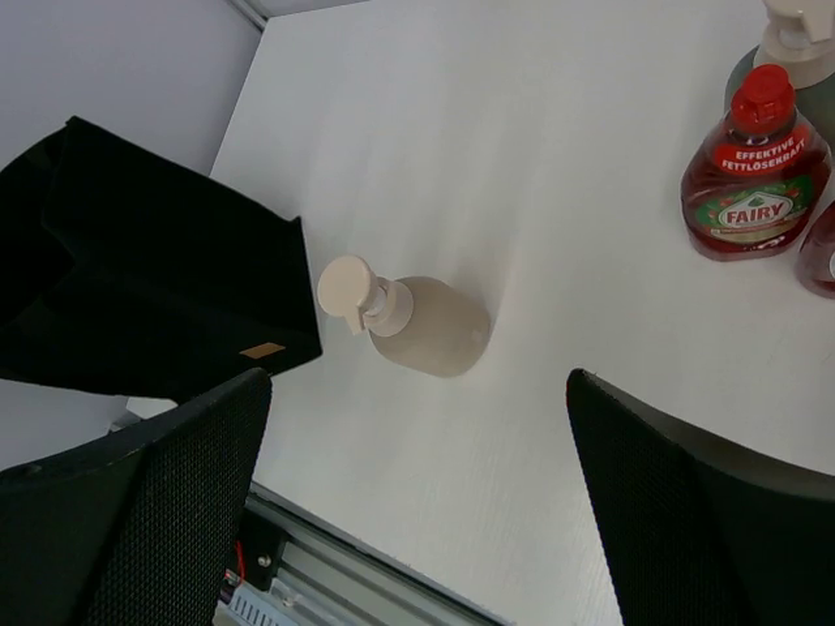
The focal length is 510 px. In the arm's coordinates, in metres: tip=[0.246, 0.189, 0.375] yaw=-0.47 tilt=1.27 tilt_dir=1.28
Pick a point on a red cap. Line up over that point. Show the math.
Red cap: pixel (763, 101)
Spot straight below the gripper: (625, 450)
Error right in the image: about 0.123 m
Error up in the image: about 0.161 m
Image right, in the arm's axes = (cos(yaw), sin(yaw)) = (cos(-0.47), sin(-0.47)) = (0.892, -0.453)
Image up, in the arm's axes = (-sin(yaw), cos(yaw)) = (0.453, 0.892)
Move = error right * image right + error up * image up = 0.123 * (0.892, -0.453) + 0.161 * (0.453, 0.892) = (0.183, 0.088) m
New position = tip + move = (0.246, 0.189) + (0.183, 0.088) = (0.429, 0.277) m
Length of the move = sqrt(0.183^2 + 0.088^2) = 0.203 m
Lined up before the move (within 0.02 m)? 0.203 >= 0.02, so no
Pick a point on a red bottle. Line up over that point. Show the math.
Red bottle: pixel (754, 179)
Spot straight below the gripper: (625, 450)
Error right in the image: about 0.119 m
Error up in the image: about 0.150 m
Image right, in the arm's axes = (cos(yaw), sin(yaw)) = (cos(-0.47), sin(-0.47)) = (0.892, -0.453)
Image up, in the arm's axes = (-sin(yaw), cos(yaw)) = (0.453, 0.892)
Move = error right * image right + error up * image up = 0.119 * (0.892, -0.453) + 0.150 * (0.453, 0.892) = (0.174, 0.080) m
New position = tip + move = (0.246, 0.189) + (0.174, 0.080) = (0.420, 0.269) m
Length of the move = sqrt(0.174^2 + 0.080^2) = 0.192 m
Lined up before the move (within 0.02 m)? 0.192 >= 0.02, so no
